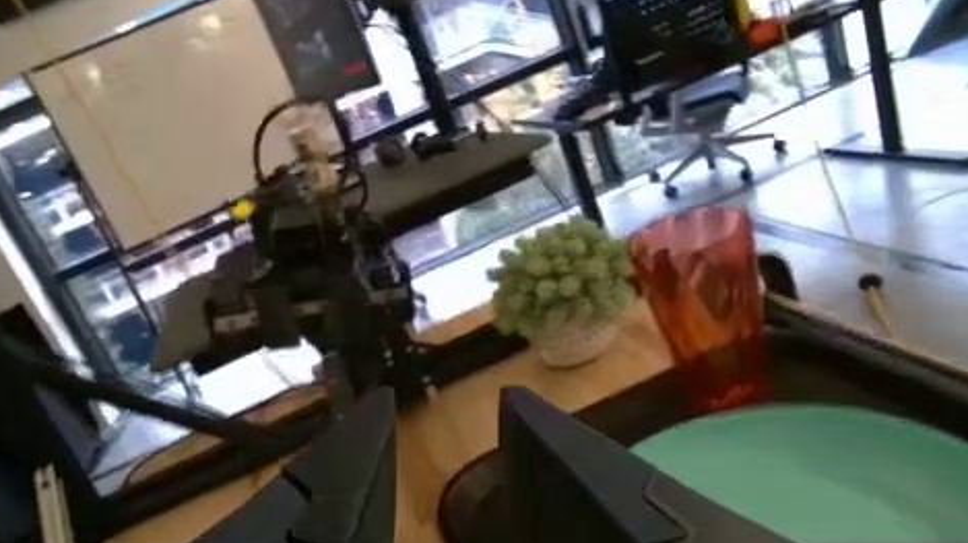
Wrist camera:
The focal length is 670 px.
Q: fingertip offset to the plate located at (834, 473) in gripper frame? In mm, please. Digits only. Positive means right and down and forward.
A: [+278, +201, +269]
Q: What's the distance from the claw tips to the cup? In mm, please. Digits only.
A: 443
